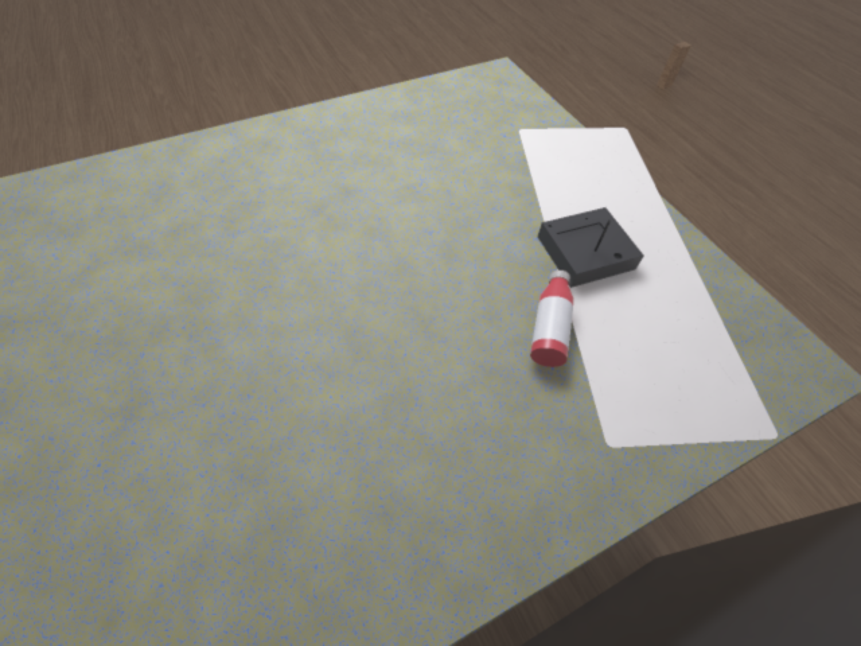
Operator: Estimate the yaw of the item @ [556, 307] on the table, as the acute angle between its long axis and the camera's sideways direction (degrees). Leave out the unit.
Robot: 75
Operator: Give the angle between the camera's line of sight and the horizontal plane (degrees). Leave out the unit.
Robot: 57
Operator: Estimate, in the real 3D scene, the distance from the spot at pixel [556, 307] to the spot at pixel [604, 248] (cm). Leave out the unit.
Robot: 16
